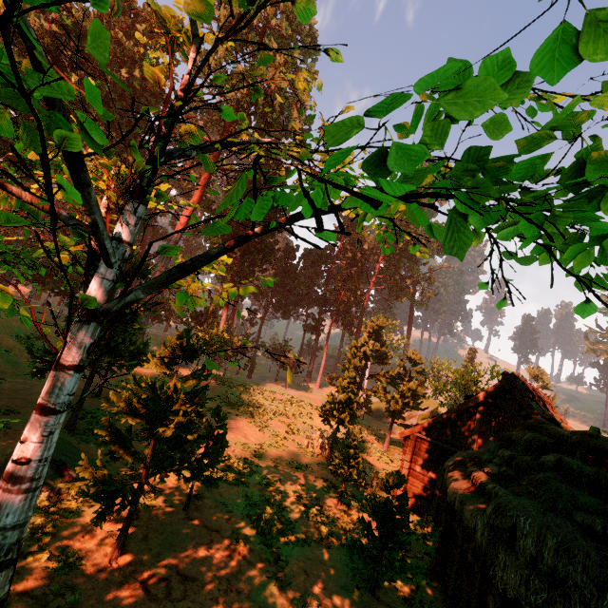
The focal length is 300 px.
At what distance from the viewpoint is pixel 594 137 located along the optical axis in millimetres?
2500

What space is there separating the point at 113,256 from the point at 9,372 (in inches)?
857

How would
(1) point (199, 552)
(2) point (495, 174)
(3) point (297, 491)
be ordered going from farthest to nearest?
(3) point (297, 491)
(1) point (199, 552)
(2) point (495, 174)

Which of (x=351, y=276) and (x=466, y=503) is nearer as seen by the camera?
(x=466, y=503)

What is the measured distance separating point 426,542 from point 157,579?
36.2 feet

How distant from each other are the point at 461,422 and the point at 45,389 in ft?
57.0

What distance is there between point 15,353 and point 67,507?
16684mm

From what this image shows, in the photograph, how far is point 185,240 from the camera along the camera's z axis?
2549 inches

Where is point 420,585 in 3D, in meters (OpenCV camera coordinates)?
(4.03, 9.77, 10.54)

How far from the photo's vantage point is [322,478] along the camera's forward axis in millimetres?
17328

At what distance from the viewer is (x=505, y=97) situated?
1393 millimetres

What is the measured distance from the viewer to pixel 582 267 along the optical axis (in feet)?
9.93

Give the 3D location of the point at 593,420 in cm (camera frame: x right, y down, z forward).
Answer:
(7339, 2952, 7712)

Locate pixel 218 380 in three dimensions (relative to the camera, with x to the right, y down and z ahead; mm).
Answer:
(-8806, 7920, 31484)

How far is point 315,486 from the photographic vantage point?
52.8ft

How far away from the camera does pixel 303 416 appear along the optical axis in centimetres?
2966

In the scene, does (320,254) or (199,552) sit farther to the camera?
(320,254)

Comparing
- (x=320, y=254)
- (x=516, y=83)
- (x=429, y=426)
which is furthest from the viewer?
(x=320, y=254)

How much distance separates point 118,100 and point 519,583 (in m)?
48.8

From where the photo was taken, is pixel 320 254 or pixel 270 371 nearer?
pixel 320 254

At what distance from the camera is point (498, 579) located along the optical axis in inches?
249

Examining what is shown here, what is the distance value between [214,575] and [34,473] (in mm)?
7513

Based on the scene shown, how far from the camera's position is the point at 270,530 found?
11.2m
